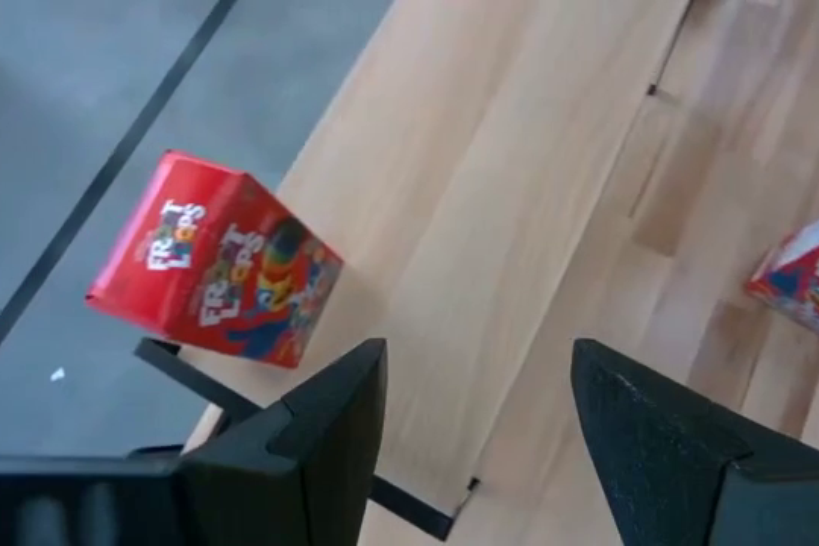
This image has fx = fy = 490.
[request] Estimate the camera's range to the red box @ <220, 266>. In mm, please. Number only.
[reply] 200
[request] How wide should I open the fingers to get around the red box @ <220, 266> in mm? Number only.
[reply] 72
